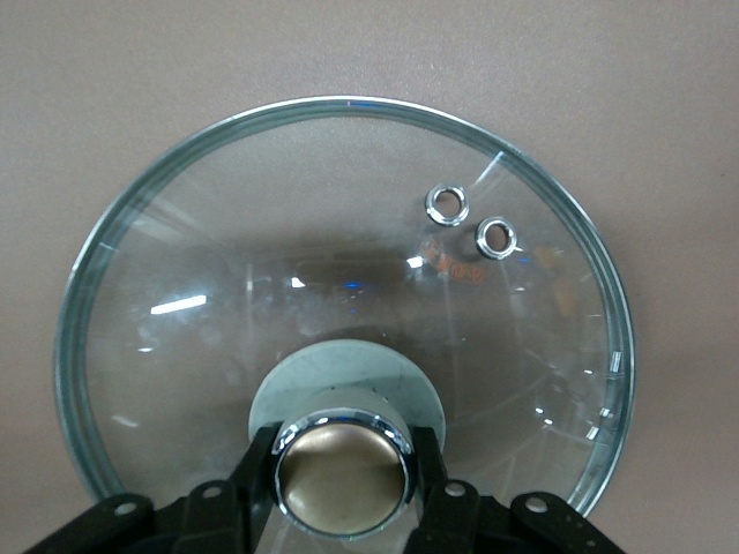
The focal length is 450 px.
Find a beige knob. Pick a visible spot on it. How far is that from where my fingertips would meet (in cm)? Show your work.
Where the fingertips would meet: pixel (345, 451), depth ≈ 16.4 cm
Beige knob: pixel (342, 476), depth ≈ 13.2 cm
Forward = object depth - fingertip depth = 13.2 - 16.4 = -3.2 cm
Right of the fingertips ≈ 0.1 cm
Down from the fingertips ≈ -0.5 cm
Straight-line distance = √(forward² + right² + down²) = √((-3.2)² + 0.1² + (-0.5)²) = 3.2 cm
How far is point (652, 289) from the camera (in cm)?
18.6
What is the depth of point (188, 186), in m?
0.174
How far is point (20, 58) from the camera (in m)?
0.165
